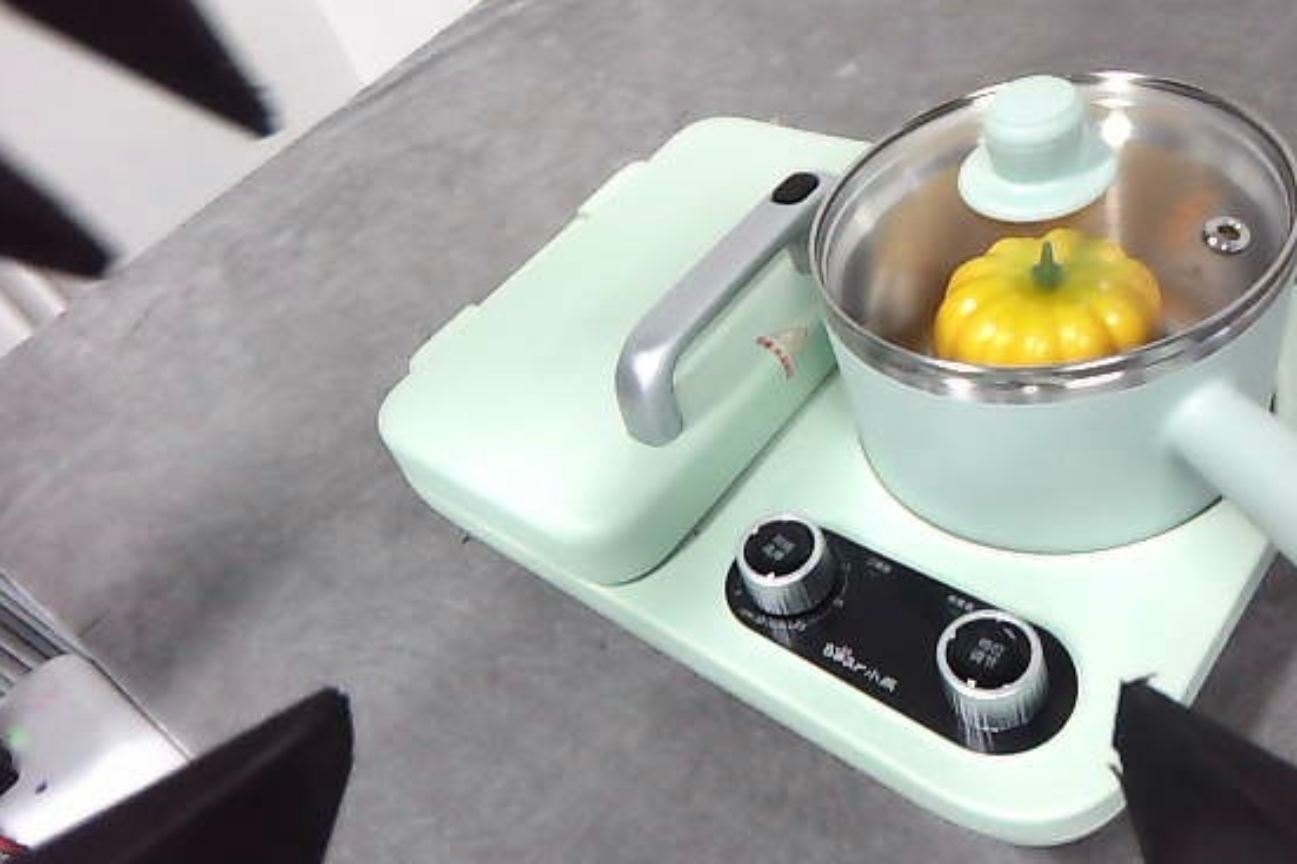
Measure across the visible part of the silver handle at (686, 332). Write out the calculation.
Actual size: about 12.5 cm
Opposite edges: (626, 427), (787, 177)
Apparent size = sqrt((787 - 626)^2 + (427 - 177)^2) = 297 px
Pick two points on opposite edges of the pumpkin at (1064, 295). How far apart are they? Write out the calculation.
Actual size: about 7.6 cm
Opposite edges: (942, 302), (1158, 291)
Apparent size = sqrt((1158 - 942)^2 + (302 - 291)^2) = 216 px
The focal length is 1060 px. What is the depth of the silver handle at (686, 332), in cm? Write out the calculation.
Depth = focal length * actual size / apparent size = 1060 * 12.5 / 297 = 44.6 cm
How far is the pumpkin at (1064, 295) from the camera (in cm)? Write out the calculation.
Depth = focal length * actual size / apparent size = 1060 * 7.6 / 216 = 37.3 cm
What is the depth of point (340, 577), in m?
0.54
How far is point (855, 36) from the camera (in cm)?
76.2
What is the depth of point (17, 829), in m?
0.49
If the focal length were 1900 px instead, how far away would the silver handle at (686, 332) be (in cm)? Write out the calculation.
Depth = focal length * actual size / apparent size = 1900 * 12.5 / 297 = 80.0 cm
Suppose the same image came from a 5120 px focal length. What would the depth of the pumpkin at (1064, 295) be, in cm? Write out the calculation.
Depth = focal length * actual size / apparent size = 5120 * 7.6 / 216 = 180.1 cm
